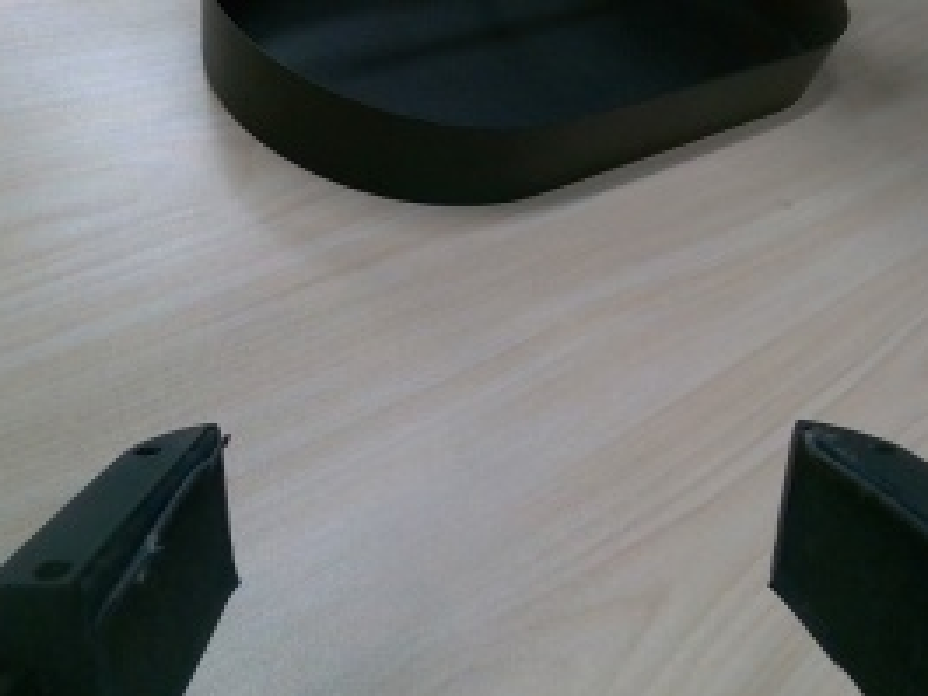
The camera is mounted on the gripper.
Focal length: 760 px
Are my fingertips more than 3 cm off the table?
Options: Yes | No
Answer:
Yes
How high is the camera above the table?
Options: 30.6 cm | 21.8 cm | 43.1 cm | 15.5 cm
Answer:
15.5 cm
